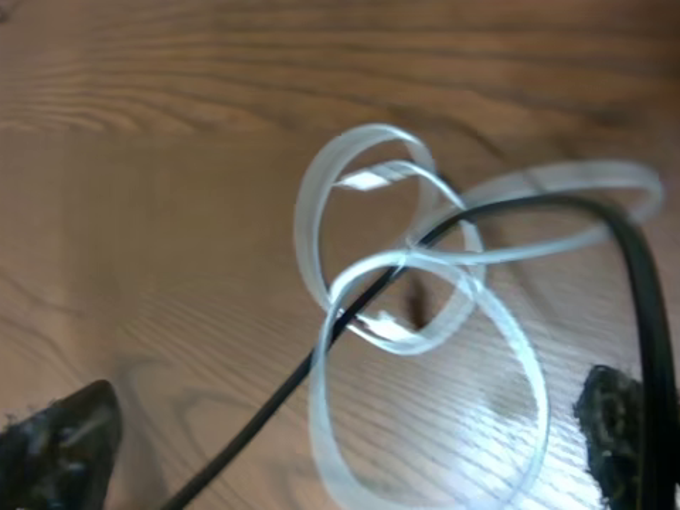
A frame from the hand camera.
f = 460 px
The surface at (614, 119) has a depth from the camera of 17.4 cm.
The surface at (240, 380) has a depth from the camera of 31.5 cm.
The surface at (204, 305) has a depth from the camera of 33.4 cm.
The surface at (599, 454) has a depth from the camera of 9.0 cm.
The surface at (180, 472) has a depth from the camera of 36.4 cm.
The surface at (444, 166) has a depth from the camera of 21.7 cm.
